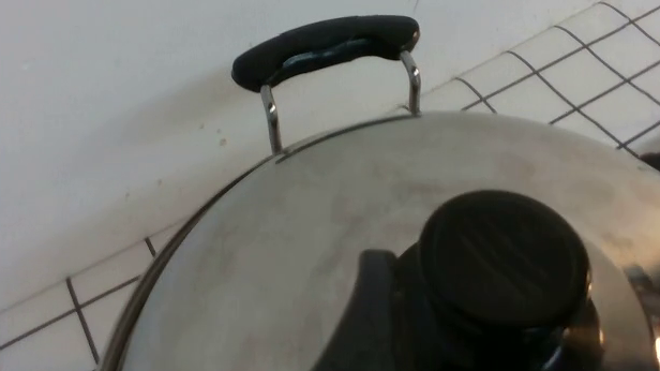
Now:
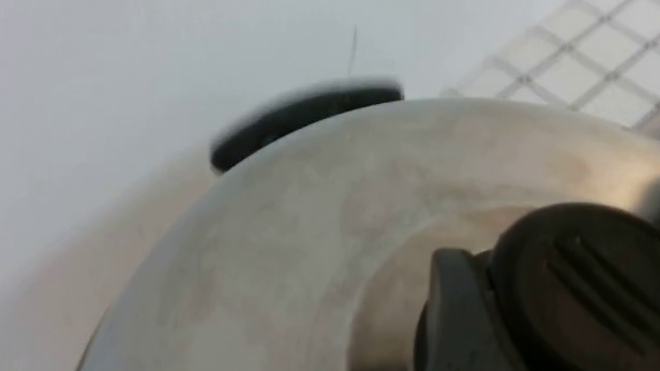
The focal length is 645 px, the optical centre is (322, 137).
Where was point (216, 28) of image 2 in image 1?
out of view
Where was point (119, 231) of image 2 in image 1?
[183, 124]
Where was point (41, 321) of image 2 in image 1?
[105, 195]
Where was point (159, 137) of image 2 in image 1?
[229, 41]
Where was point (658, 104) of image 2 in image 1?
out of view
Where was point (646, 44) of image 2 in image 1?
out of view
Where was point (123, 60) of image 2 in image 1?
out of view
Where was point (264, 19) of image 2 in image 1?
out of view
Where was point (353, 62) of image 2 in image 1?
out of view
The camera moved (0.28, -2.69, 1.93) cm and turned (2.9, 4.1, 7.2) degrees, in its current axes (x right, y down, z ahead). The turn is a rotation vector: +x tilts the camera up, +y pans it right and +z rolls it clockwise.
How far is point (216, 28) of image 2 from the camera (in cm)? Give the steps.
Same point in image 1: out of view, so can't triangulate
Depth by eye ≈ 32.4 cm
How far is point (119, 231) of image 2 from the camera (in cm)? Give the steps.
Same point in image 1: (183, 124)
Lens distortion: small
Corrected for the turn = (183, 124) rotated by (-2.9, -4.1, -7.2) degrees = (135, 177)
Parallax in y = 177 - 231 = -54 px
Pixels from centre = 177 - 137 = 40 px
Depth = (focal length * move down - pixels from centre * move ahead) / parallax = (645 * (-2.69) - 40 * 1.93) / (-54) = (-1735.05 - 77.2) / (-54) = -1812.25 / (-54) = 33.6 cm
